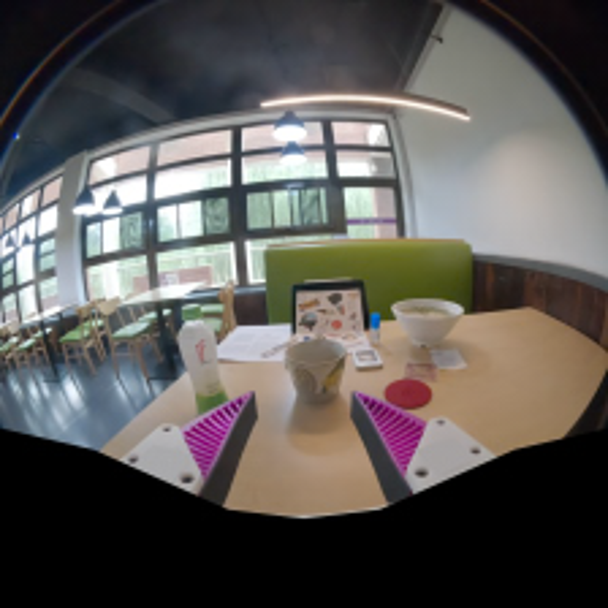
> Someone faces the lens and wants the bottle at x=202, y=365. Starting from the white cup, which way should they reach, their right or left?
1. left
2. right
2. right
> If the white cup is tapped gently on its right side as the camera sees it, so it shifts a bit, are the bottle at x=202, y=365 and the white cup further apart or closer together afterwards?
1. further apart
2. closer together
2. closer together
